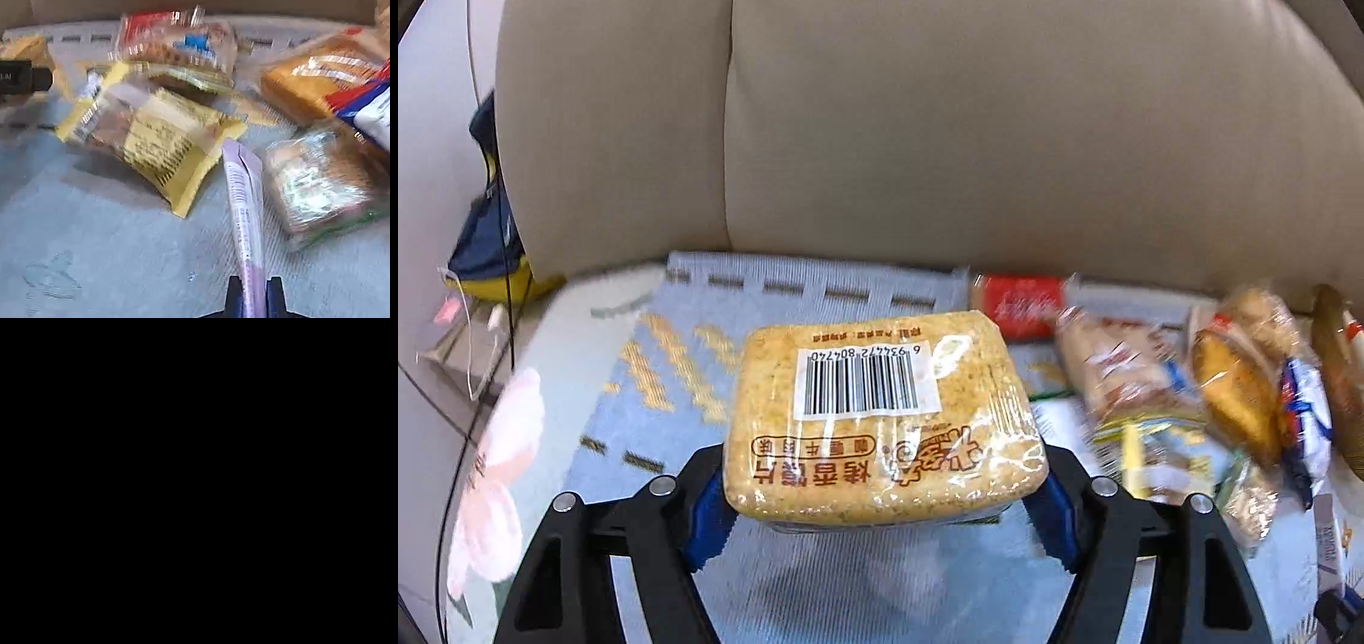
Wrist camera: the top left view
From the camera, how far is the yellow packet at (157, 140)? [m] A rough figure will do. The camera is 0.19 m from the yellow packet at (157, 140).
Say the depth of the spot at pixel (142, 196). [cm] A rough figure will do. Roughly 20 cm.
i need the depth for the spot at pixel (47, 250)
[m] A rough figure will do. 0.19 m or so.
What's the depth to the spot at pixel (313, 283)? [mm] Somewhere near 146 mm.
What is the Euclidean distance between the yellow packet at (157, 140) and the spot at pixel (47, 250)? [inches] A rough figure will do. Close to 3 in.
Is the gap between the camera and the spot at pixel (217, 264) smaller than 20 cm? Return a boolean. true
